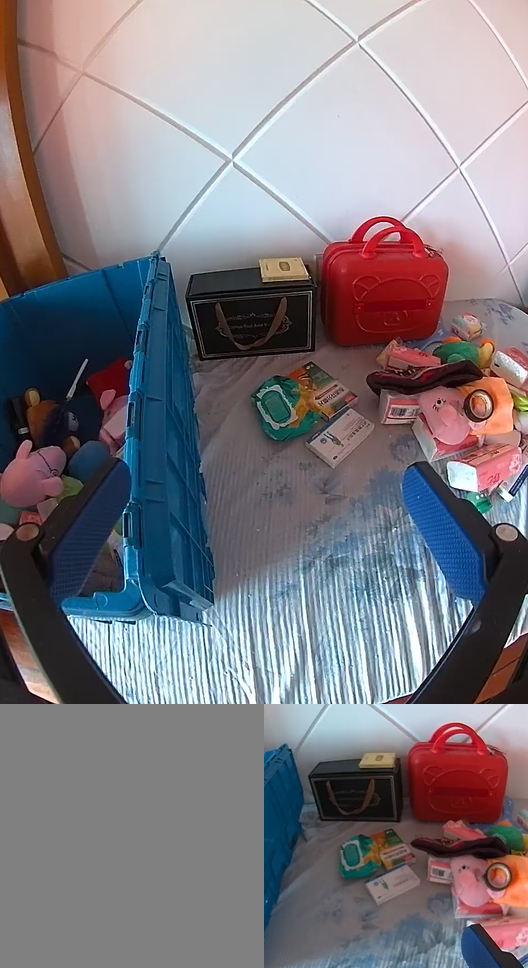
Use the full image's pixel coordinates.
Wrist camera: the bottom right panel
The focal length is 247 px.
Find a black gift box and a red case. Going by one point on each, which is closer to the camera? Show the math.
Black gift box: at (357, 794), depth ≈ 74.4 cm
Red case: at (457, 784), depth ≈ 63.8 cm
Comparison: 63.8 < 74.4
Answer: red case
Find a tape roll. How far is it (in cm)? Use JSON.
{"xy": [499, 874], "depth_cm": 43.5}
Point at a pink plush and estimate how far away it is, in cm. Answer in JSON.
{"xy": [471, 880], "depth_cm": 44.4}
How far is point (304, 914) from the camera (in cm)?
58.7
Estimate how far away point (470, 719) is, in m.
0.655
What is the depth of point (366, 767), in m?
0.706
